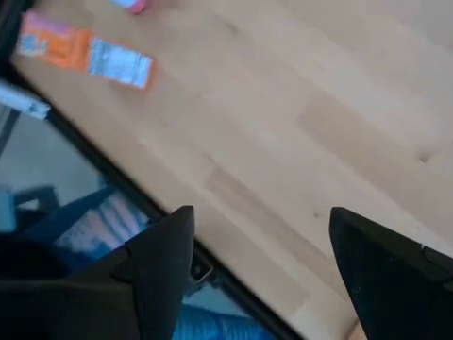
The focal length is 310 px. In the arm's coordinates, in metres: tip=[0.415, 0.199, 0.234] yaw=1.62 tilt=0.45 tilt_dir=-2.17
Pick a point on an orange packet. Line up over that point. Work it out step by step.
Orange packet: at (66, 46)
Where the gripper would land: (326, 165)
Error right in the image ≈ -0.221 m
Error up in the image ≈ 0.114 m
Image right, in the arm's axes = (cos(yaw), sin(yaw)) = (cos(1.62), sin(1.62)) = (-0.049, 0.999)
Image up, in the arm's axes = (-sin(yaw), cos(yaw)) = (-0.999, -0.049)
Move = error right * image right + error up * image up = -0.221 * (-0.049, 0.999) + 0.114 * (-0.999, -0.049) = (-0.103, -0.226) m
Goal = tip + move = (0.415, 0.199) + (-0.103, -0.226) = (0.312, -0.027) m
Length of the move = sqrt((-0.103)^2 + (-0.226)^2) = 0.248 m
Already lined up (within 0.02 m)? 0.248 >= 0.02, so no
